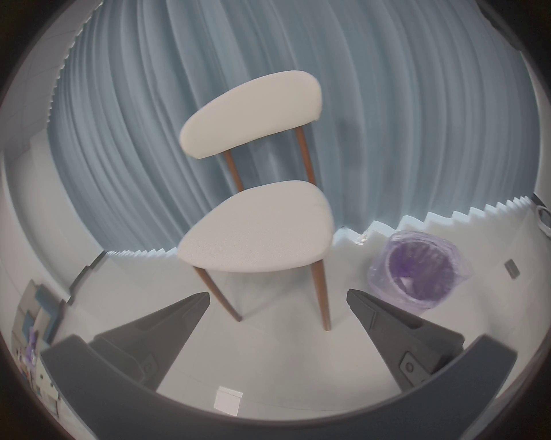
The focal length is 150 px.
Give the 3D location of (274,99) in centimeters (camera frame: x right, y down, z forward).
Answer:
(-0.3, -36.2, 37.1)

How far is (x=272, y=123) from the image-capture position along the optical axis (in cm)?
44.1

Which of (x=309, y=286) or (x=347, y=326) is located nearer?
(x=347, y=326)

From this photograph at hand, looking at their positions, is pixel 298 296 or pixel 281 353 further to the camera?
pixel 298 296

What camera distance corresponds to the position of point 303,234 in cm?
28.3

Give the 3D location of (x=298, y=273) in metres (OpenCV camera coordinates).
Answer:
(0.114, 0.267, 0.722)

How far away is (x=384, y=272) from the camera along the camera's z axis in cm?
35.0

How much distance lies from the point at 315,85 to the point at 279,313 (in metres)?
0.800

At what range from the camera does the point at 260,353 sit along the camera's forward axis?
1.478 ft

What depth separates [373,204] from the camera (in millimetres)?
660

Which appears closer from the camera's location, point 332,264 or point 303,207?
point 303,207

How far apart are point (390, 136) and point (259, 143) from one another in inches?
22.27

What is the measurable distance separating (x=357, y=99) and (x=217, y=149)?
1.750 feet

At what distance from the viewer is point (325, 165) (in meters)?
0.574

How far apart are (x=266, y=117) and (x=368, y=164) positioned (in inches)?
16.84

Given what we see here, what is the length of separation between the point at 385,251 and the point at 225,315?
729mm

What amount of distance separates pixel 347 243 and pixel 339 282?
248mm

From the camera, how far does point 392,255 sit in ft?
1.262

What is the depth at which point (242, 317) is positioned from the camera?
60.6 centimetres

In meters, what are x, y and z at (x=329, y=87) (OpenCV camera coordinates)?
(0.205, -0.504, 0.425)

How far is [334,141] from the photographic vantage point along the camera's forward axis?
54.8cm

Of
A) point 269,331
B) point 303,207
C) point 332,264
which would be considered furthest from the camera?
point 332,264

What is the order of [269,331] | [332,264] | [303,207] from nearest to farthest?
[303,207]
[269,331]
[332,264]
